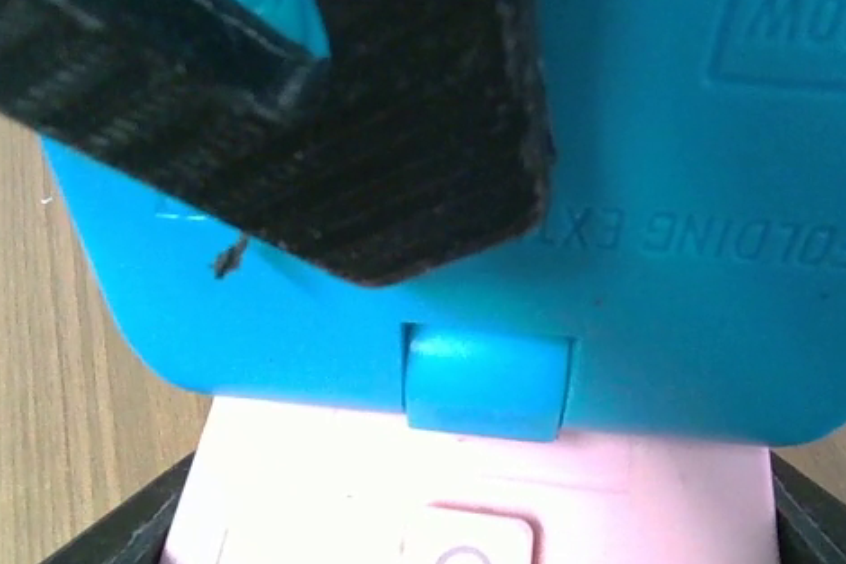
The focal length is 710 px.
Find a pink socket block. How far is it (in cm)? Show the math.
Pixel: (638, 528)
Edge pixels: (170, 535), (774, 535)
Apparent size = 774 - 170 = 604 px
Real size: about 5.6 cm
Depth = focal length * real size / apparent size = 710 * 5.6 / 604 = 6.6 cm
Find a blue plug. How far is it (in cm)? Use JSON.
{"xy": [693, 224], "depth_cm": 4.8}
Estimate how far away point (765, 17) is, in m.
0.039
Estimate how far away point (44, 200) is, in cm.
20.2
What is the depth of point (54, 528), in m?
0.152
